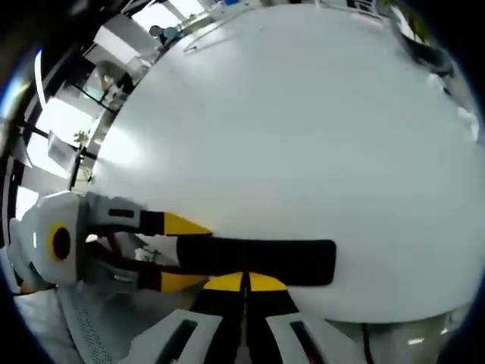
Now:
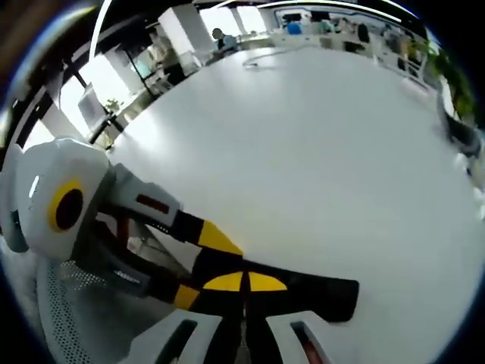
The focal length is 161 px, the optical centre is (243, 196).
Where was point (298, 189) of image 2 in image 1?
[253, 153]
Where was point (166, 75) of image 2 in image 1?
[120, 88]
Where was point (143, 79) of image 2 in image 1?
[99, 101]
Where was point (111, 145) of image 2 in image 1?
[91, 175]
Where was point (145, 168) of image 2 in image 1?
[122, 184]
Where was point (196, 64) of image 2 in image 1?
[146, 65]
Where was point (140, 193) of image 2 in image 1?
[110, 208]
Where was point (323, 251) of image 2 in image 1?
[292, 209]
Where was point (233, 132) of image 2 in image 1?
[184, 120]
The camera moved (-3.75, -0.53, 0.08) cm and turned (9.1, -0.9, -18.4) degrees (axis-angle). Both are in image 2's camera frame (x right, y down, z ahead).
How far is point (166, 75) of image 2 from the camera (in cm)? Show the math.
Match in image 1: (120, 88)
Lens distortion: too large to triangulate
Depth by eye ≈ 158.3 cm
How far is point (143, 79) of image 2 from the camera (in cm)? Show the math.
Match in image 1: (99, 101)
Lens distortion: too large to triangulate
Depth by eye ≈ 118.8 cm
